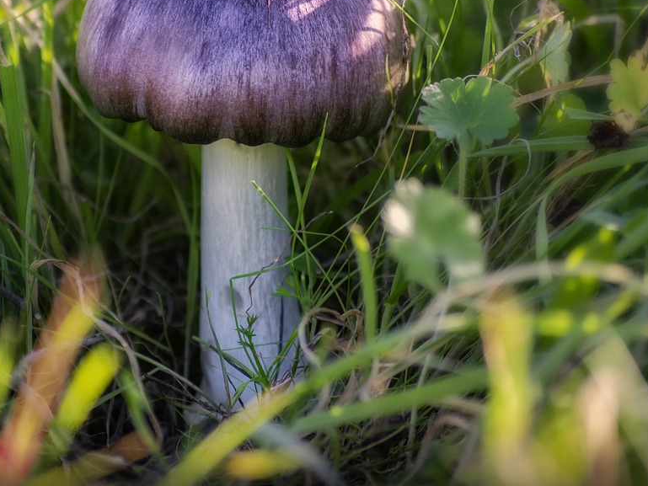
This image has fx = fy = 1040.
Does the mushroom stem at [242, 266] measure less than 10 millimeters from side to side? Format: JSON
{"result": false}
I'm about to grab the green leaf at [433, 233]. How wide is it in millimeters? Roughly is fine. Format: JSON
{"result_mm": 20}
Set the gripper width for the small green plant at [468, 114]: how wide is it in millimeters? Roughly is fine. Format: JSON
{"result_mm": 20}
